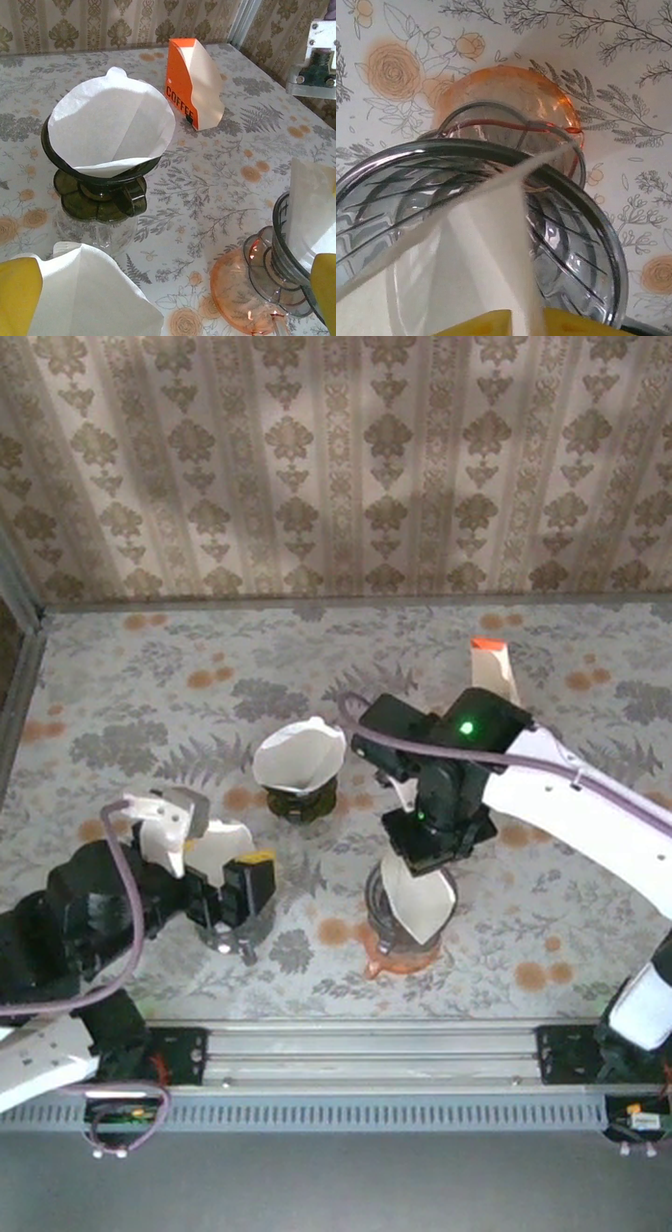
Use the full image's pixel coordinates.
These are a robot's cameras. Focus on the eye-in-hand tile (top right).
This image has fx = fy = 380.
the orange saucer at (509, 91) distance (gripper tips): 0.186 m
